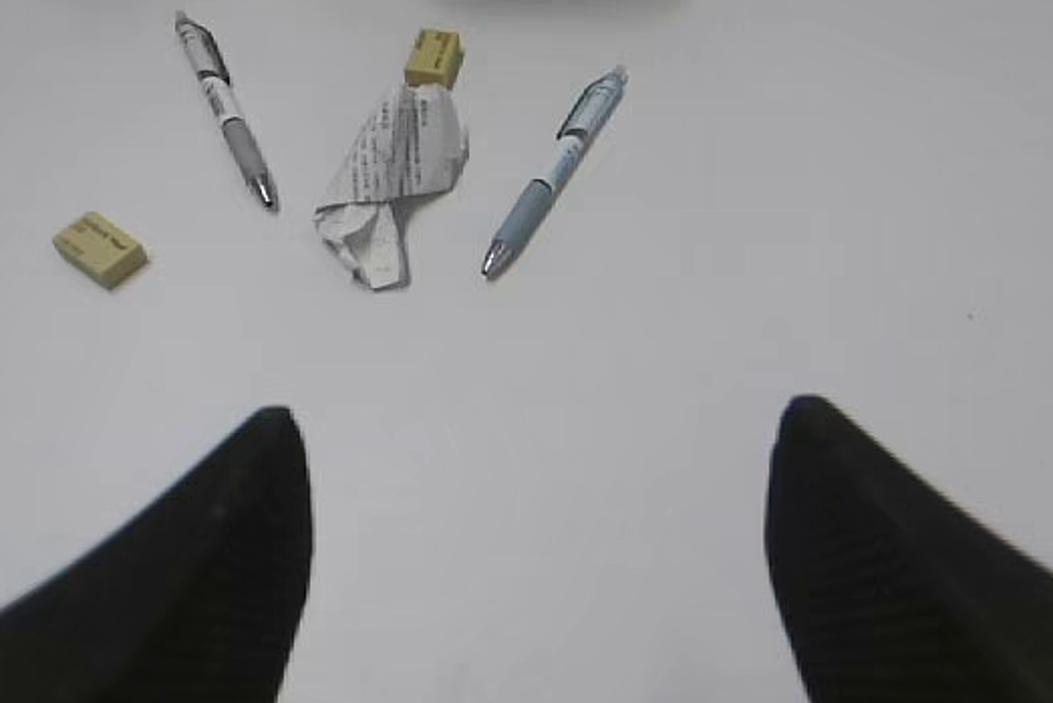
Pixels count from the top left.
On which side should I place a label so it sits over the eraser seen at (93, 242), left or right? left
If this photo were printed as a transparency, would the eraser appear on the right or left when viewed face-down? right
